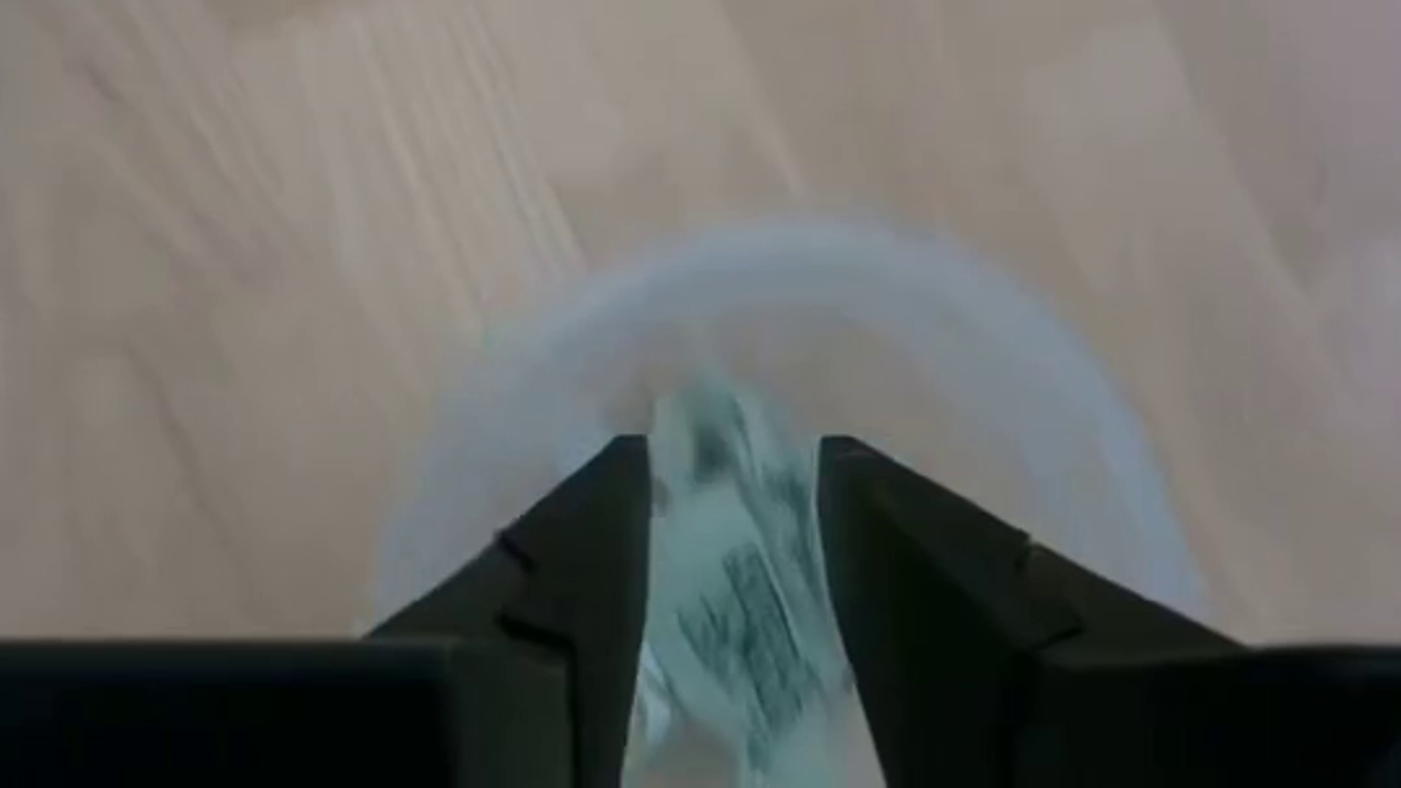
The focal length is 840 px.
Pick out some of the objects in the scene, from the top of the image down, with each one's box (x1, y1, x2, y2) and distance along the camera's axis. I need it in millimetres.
clear plastic bowl: [374, 221, 1203, 616], 171 mm
crumpled white plastic wrapper: [629, 382, 850, 788], 154 mm

